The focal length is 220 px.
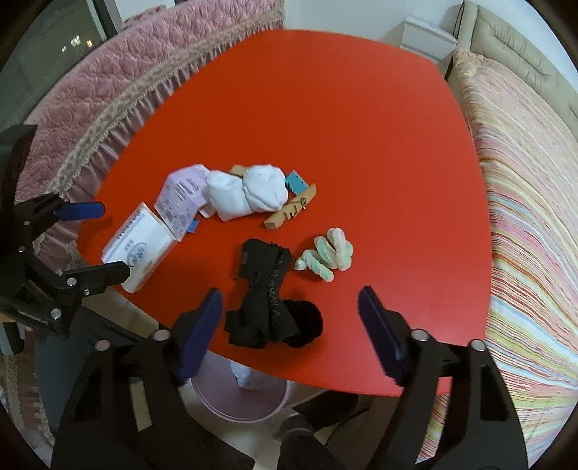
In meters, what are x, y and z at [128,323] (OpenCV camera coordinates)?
(-0.566, 0.313, 0.591)

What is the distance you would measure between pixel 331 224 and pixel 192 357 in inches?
6.19

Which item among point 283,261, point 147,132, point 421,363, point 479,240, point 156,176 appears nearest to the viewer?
point 421,363

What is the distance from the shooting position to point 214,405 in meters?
0.35

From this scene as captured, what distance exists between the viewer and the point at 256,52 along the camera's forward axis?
0.37 metres

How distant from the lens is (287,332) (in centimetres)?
12.8

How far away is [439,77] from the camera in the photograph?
32.4 centimetres

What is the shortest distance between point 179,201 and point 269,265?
0.12 metres

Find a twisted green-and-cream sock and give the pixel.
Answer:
(326, 258)

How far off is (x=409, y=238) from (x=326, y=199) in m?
0.09

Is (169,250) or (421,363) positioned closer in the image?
(421,363)

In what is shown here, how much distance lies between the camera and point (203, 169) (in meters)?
0.23

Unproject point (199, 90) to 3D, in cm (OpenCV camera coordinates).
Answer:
(-15.8, -25.3, 30.9)

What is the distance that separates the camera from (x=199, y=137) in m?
0.25

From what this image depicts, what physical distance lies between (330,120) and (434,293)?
0.755ft

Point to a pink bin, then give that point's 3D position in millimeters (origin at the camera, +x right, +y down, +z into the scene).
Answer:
[246,400], at (-108, 421, 443)

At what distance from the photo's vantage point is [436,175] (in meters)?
0.21

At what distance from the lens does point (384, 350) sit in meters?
0.08

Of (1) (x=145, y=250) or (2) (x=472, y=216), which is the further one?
(2) (x=472, y=216)

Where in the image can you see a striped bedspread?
(531, 216)
